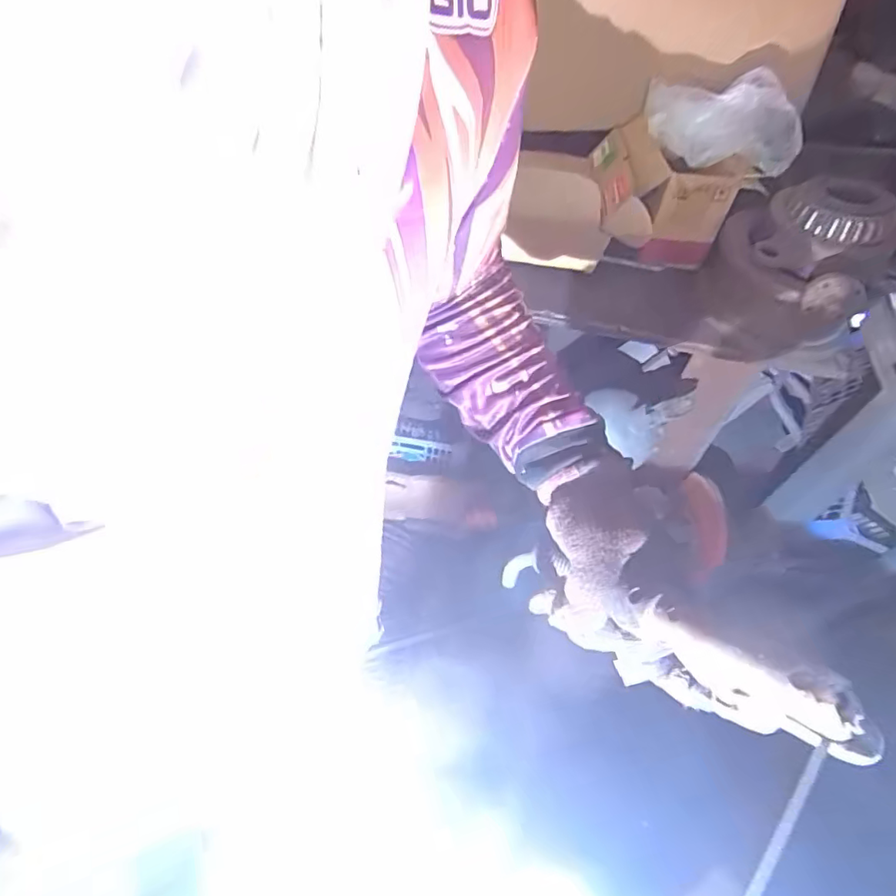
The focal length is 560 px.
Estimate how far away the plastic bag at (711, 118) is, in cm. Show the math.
Endpoints: (647, 121), (801, 121)
Actual span: about 22.3 cm
Apparent span = 801 - 647 = 154 px
Distance = focal length * actual span / apparent span = 560 * 22.3 / 154 = 81.1 cm
